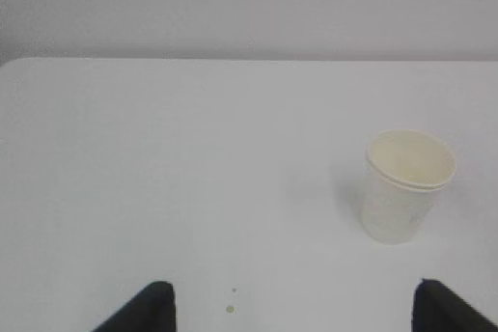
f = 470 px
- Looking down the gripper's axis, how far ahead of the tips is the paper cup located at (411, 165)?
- 12.3 inches
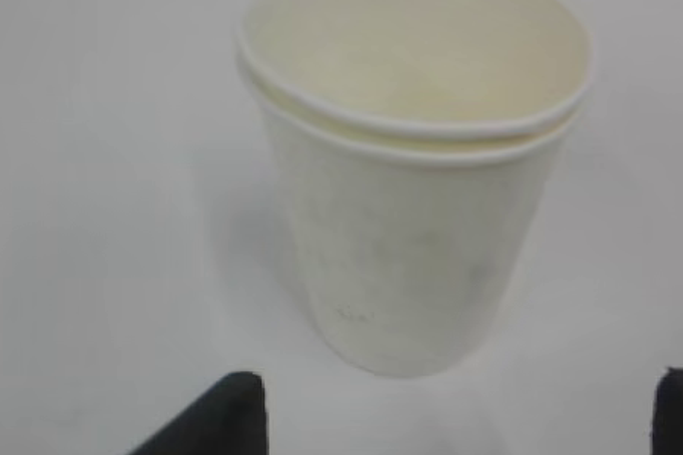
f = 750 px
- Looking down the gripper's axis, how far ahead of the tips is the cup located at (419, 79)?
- 3.7 inches
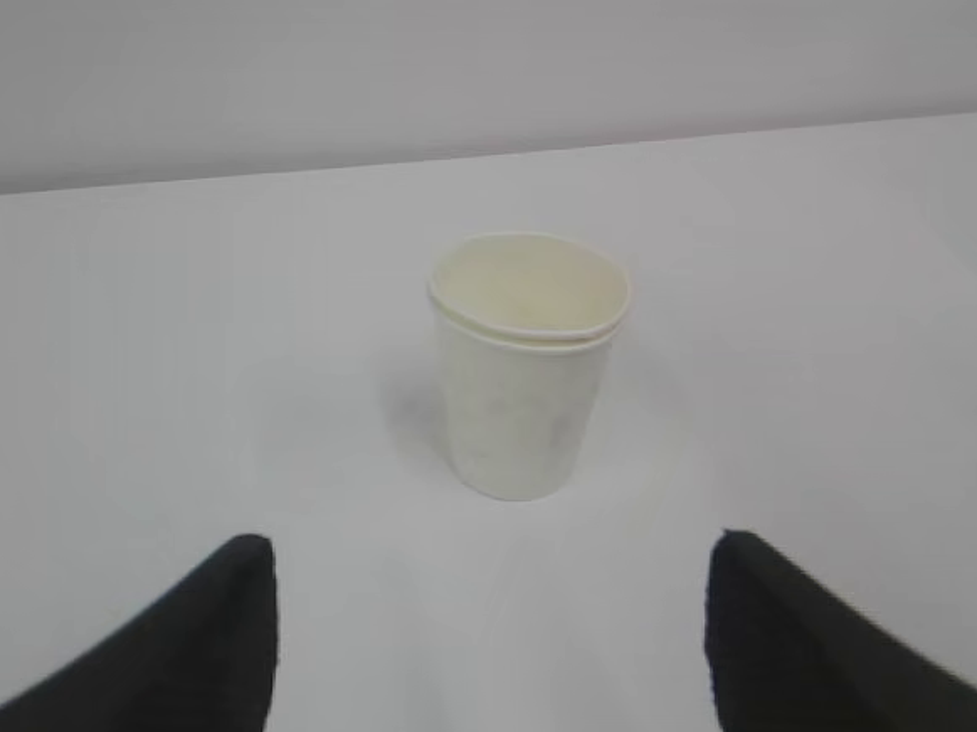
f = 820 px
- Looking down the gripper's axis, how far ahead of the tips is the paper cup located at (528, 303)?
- 8.8 inches
